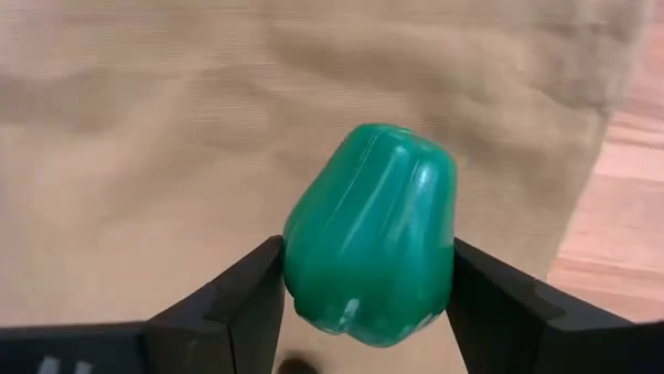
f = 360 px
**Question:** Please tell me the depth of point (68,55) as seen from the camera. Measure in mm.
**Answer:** 134 millimeters.

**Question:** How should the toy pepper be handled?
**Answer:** Grip its sides gently but firmly.

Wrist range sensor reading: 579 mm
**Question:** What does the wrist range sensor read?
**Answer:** 579 mm

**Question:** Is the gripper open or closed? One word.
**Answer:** Closed

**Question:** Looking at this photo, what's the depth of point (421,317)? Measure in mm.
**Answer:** 85 millimeters.

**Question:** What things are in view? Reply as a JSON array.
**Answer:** ["green toy pepper", "black gripper fingers", "beige cloth", "wooden surface"]

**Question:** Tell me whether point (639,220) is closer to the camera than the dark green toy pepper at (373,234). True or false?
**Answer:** False.

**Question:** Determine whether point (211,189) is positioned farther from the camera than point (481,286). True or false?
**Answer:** True.

